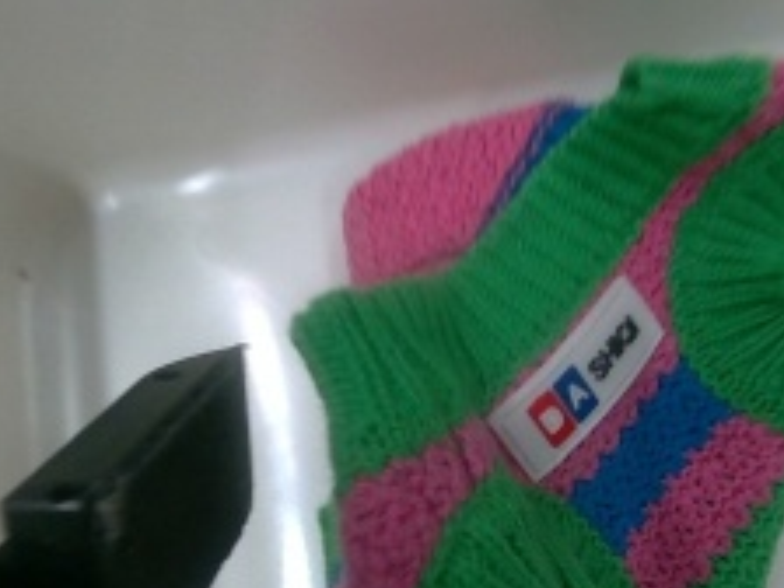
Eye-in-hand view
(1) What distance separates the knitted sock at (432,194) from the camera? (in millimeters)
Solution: 147 millimeters
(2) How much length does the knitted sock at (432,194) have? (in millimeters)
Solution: 52 millimeters
